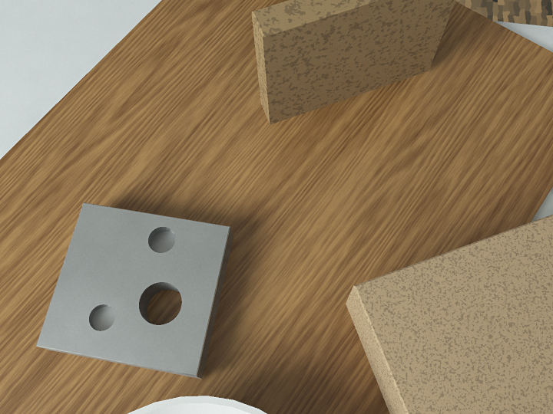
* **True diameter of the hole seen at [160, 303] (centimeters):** 2.2
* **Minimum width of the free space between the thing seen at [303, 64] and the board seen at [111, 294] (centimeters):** 7.4
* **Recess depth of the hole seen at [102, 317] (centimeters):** 0.5
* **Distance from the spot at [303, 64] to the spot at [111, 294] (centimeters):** 15.7
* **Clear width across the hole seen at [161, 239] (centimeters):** 1.5
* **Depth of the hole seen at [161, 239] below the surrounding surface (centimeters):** 0.8
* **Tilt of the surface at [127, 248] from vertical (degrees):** 90
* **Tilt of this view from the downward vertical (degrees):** 21
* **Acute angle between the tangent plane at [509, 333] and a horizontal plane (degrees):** 0
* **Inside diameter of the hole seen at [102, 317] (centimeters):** 1.4
